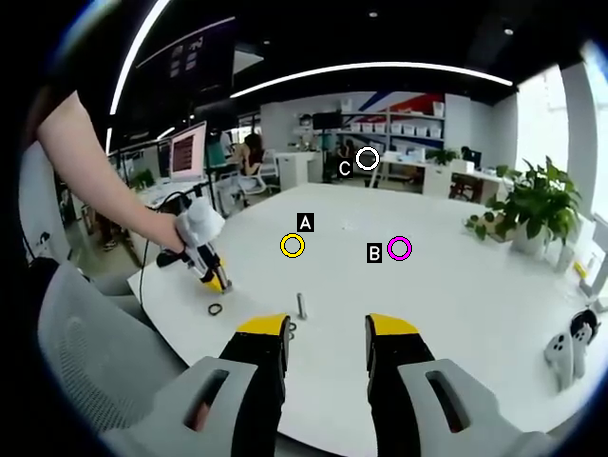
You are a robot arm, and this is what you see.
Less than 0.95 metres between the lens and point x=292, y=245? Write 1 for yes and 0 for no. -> 1
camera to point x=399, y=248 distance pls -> 0.54 metres from the camera.
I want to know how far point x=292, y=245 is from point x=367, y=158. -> Around 4.92 metres.
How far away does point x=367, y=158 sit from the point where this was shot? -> That's 4.93 metres.
